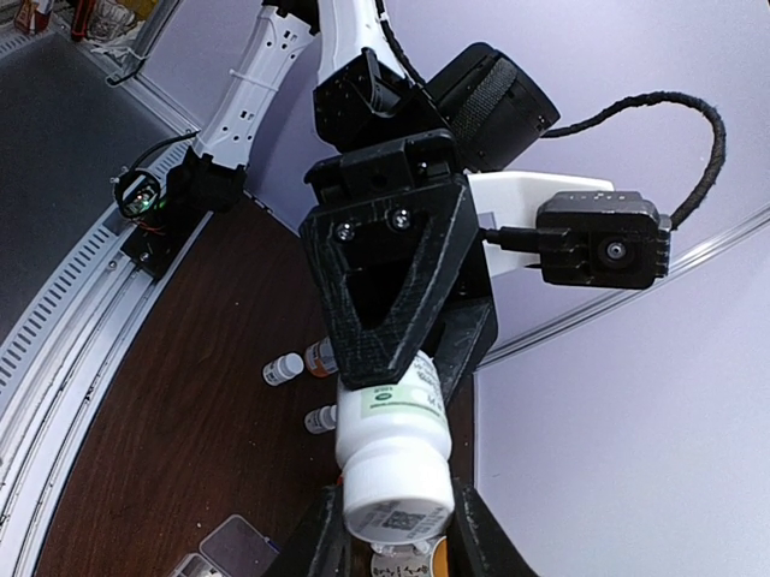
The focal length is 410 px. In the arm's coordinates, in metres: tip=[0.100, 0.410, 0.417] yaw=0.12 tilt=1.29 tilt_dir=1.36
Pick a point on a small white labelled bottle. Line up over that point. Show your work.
Small white labelled bottle: pixel (394, 441)
Going straight down, the gripper lands at: (103, 519)
Error right in the picture ≈ -0.013 m, ignoring height (the point only appears right of the landing spot because of the viewpoint)
Error up in the picture ≈ 0.012 m
Picture right, in the arm's axes = (cos(yaw), sin(yaw)) = (cos(0.12), sin(0.12)) = (0.993, 0.120)
Picture up, in the arm's axes = (-sin(yaw), cos(yaw)) = (-0.120, 0.993)
Move = error right · picture right + error up · picture up = -0.013 · (0.993, 0.120) + 0.012 · (-0.120, 0.993) = (-0.014, 0.010) m
New position = tip + move = (0.100, 0.410) + (-0.014, 0.010) = (0.086, 0.420) m
Length of the move = √((-0.014)² + 0.010²) = 0.017 m
Lined up already (within 0.02 m)? 0.017 < 0.02, so yes
